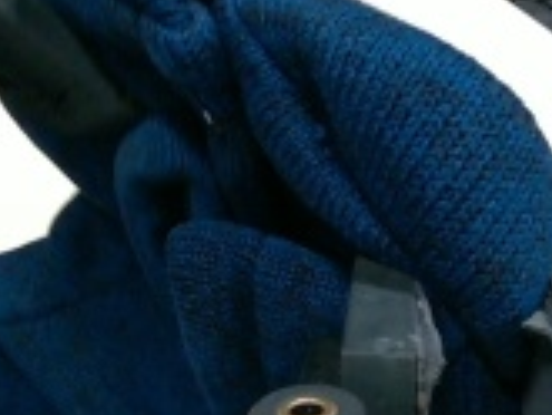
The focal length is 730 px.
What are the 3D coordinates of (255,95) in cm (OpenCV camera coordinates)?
(-0.2, -1.6, 11.1)

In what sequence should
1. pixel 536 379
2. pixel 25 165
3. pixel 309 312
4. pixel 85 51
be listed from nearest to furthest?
pixel 536 379, pixel 309 312, pixel 85 51, pixel 25 165

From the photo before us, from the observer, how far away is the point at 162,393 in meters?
0.226

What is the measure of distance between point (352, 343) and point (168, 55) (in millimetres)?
71

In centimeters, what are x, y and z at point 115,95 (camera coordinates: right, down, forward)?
(-3.1, -2.2, 15.5)

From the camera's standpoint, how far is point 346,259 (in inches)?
4.59

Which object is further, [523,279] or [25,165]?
[25,165]

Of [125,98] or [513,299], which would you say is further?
[125,98]

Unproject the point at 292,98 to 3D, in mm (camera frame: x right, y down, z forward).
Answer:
(3, -15, 105)

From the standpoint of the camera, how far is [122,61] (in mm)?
151

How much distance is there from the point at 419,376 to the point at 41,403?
18.2cm

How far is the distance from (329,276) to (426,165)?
1.12 inches

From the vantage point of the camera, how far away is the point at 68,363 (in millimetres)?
233

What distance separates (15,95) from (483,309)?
0.112 meters

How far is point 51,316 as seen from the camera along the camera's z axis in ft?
0.787

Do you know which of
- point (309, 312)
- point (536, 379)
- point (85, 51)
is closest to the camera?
point (536, 379)

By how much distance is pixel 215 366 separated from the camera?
140 mm

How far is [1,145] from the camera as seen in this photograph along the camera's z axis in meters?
0.328

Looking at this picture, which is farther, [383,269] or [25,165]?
[25,165]

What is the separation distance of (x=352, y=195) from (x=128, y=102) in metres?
0.073

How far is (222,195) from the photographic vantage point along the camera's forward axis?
0.147m

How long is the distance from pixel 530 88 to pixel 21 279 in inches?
11.73

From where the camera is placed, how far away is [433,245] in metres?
0.090
